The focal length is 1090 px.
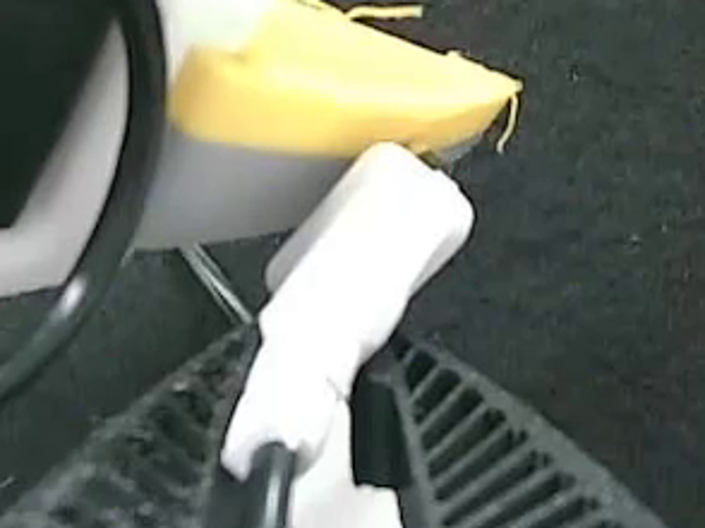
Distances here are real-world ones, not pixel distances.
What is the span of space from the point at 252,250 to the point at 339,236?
3.76 inches

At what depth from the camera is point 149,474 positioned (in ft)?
0.337

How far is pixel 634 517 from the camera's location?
0.095 meters

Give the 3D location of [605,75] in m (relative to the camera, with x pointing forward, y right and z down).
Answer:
(0.241, 0.057, -0.042)

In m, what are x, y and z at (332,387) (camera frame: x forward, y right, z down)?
(0.117, -0.002, 0.013)

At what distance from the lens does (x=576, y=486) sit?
9.9 cm

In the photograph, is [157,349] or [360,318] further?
[157,349]

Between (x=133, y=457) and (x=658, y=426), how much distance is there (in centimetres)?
12.7

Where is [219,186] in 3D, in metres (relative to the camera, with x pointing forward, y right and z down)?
(0.128, -0.016, -0.009)

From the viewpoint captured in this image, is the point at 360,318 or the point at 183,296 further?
the point at 183,296

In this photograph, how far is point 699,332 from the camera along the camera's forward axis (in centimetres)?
21.3

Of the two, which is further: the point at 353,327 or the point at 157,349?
the point at 157,349

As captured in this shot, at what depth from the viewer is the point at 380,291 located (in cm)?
12.3

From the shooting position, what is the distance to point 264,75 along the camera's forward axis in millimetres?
121

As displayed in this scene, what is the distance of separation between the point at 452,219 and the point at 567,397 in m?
0.089

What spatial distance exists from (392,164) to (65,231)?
0.125ft

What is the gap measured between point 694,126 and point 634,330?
2.07 inches

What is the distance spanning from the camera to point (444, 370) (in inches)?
4.61

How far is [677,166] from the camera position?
230 mm

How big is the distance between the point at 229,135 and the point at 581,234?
4.61 inches

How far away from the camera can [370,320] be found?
0.398 feet
